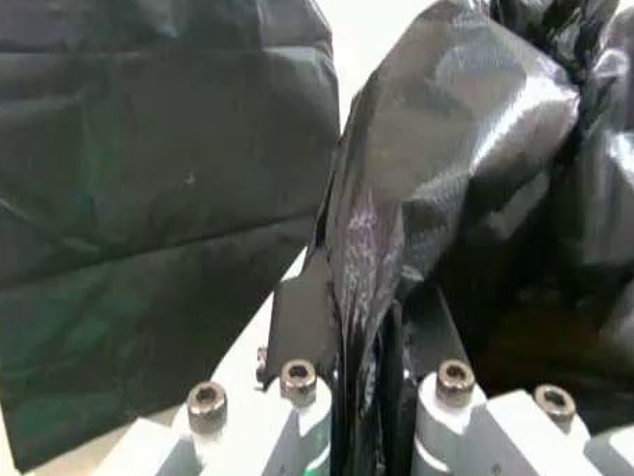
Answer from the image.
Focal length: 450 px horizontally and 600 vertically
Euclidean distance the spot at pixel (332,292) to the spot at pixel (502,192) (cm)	4.5
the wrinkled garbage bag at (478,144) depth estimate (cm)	10.8
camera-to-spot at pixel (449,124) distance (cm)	10.9
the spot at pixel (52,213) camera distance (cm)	32.9
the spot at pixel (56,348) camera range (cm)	34.7
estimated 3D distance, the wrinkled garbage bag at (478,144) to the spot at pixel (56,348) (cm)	35.0
